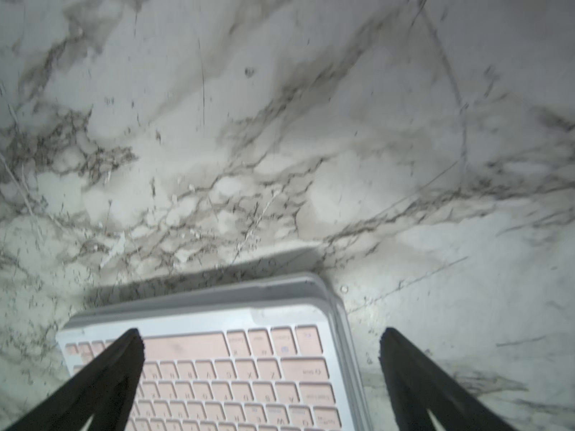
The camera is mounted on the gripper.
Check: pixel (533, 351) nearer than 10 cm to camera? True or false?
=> false
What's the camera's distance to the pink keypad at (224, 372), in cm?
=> 17.8 cm
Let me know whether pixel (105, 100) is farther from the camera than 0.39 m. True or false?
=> false
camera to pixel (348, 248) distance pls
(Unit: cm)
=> 17.2 cm
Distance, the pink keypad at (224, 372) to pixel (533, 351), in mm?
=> 199 mm
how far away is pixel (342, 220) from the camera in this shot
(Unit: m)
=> 0.169 m
